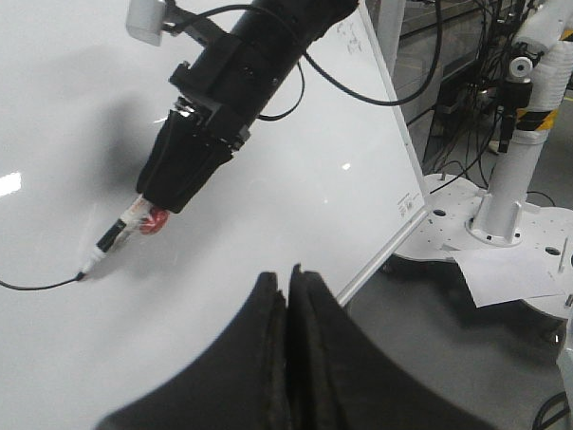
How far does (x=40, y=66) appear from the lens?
374 mm

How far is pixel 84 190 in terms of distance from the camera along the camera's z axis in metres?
0.39

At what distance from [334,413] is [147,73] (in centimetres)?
43.3

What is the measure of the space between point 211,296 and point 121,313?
0.09m

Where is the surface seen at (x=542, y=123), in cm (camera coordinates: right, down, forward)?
(75.9, -27.1, 137.5)

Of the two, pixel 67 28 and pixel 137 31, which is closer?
pixel 137 31

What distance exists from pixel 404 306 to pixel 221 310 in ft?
4.57

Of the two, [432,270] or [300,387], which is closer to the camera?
[300,387]

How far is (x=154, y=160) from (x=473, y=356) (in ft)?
4.90

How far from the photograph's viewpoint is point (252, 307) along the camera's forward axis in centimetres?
10.2

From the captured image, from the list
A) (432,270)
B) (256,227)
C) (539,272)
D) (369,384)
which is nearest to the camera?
(369,384)

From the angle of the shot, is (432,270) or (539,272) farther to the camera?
(432,270)

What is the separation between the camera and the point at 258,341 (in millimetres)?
85

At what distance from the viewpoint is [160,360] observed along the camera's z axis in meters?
0.42

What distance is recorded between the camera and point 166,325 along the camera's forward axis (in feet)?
1.40

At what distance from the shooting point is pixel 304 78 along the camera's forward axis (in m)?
0.60

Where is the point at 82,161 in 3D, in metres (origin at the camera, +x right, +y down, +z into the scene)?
(-0.170, -0.044, 0.389)

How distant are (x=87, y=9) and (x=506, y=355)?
1619 mm

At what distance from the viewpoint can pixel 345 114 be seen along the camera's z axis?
0.66 metres

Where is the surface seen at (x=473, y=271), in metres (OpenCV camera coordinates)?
(0.684, 0.204, 1.706)

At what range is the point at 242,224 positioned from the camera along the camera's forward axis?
1.648 feet

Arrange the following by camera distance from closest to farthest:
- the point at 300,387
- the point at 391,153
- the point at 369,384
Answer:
the point at 369,384 → the point at 300,387 → the point at 391,153

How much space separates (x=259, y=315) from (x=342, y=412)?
3.8 cm
